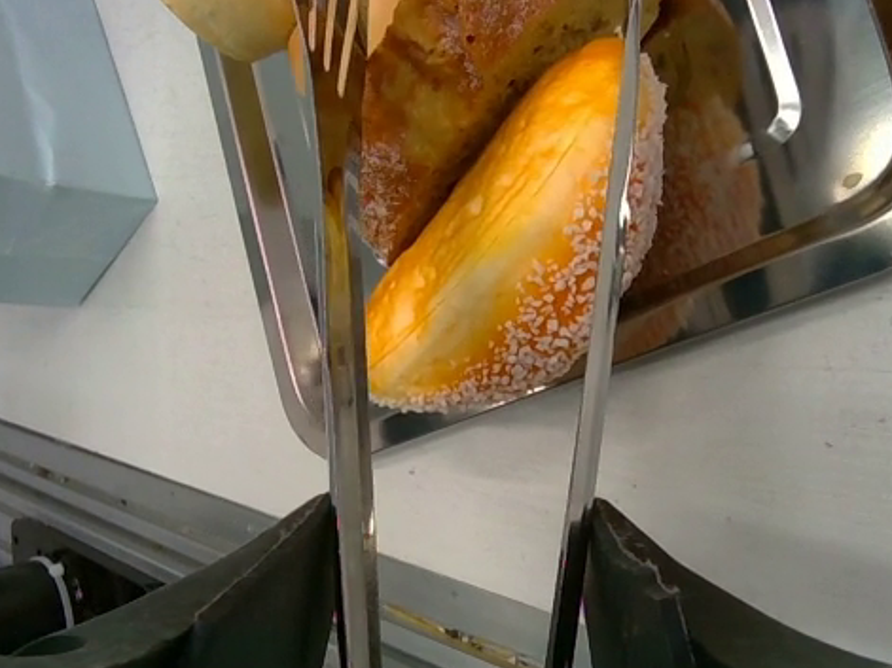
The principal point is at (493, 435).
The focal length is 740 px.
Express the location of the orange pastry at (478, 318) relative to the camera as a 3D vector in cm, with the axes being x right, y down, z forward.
(-0.4, -2.8, 18.2)
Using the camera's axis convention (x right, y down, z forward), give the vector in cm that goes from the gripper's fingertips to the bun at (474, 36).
(0.2, -10.8, 1.9)
